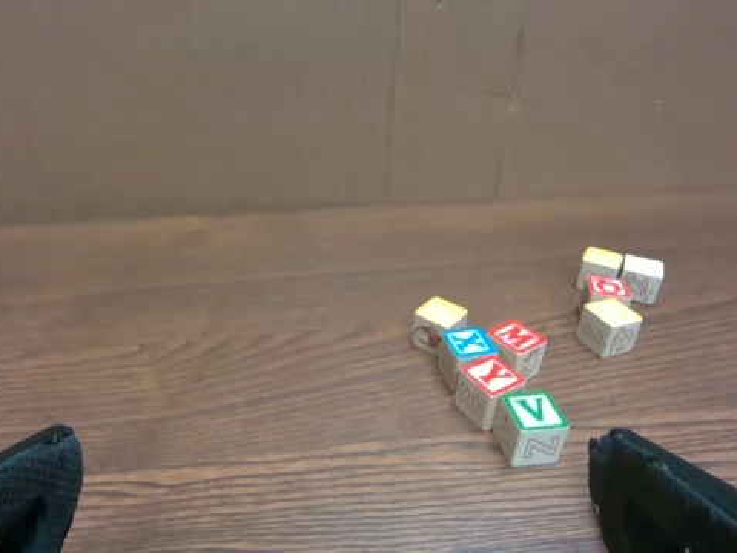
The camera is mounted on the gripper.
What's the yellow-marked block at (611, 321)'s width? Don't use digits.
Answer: Four centimetres.
